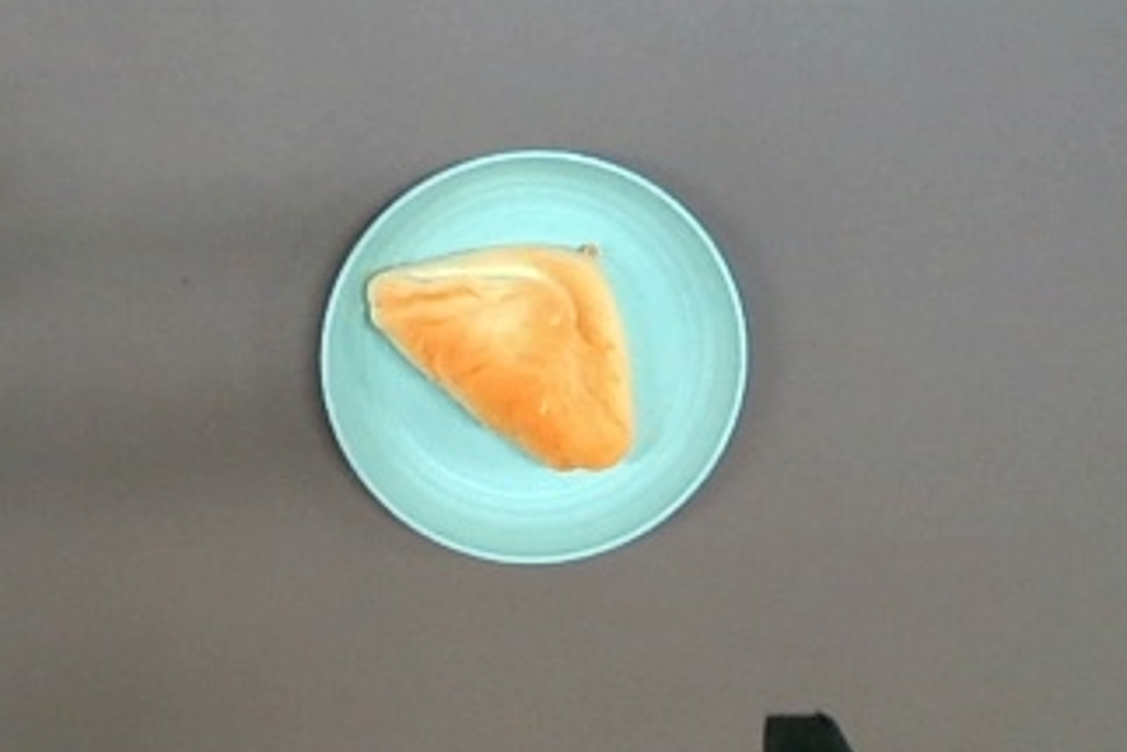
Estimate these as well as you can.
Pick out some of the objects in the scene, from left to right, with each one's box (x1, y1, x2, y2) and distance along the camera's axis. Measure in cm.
1. light green plate: [322, 150, 746, 563], 65.4 cm
2. golden bread slice: [368, 245, 637, 472], 61.6 cm

